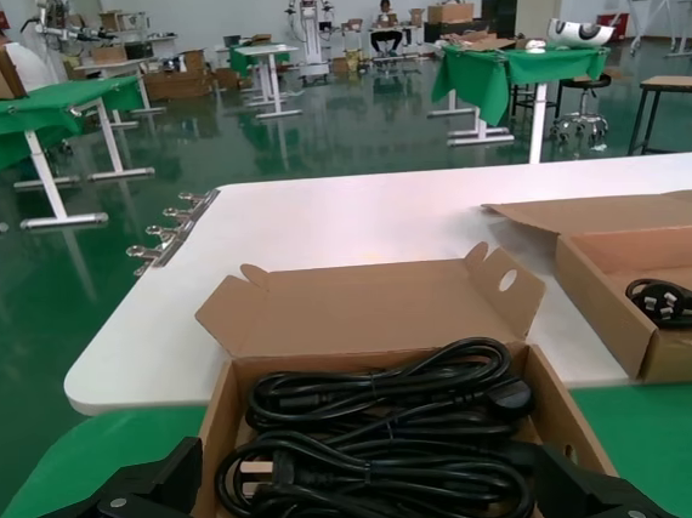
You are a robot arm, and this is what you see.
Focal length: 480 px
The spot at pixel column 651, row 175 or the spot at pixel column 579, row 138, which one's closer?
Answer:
the spot at pixel column 651, row 175
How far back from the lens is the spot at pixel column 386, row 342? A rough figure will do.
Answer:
around 40 cm
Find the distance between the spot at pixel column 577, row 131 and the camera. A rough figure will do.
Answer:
around 362 cm
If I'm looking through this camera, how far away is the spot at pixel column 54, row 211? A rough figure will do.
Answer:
around 302 cm
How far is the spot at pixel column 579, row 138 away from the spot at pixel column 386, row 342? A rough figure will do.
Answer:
around 376 cm
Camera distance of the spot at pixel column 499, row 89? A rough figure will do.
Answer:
around 254 cm
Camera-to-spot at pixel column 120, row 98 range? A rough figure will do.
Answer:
around 357 cm
